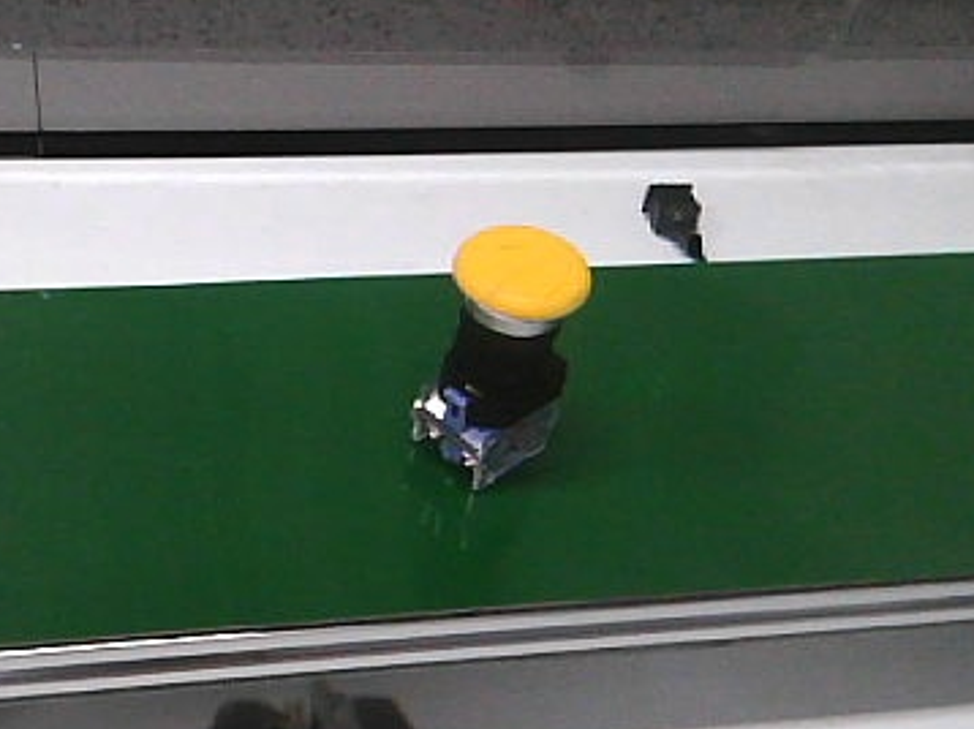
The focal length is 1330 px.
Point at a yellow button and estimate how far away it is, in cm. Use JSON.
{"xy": [518, 270], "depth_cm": 35.6}
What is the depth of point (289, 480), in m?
0.400
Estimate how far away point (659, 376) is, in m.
0.442
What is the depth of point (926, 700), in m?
0.450
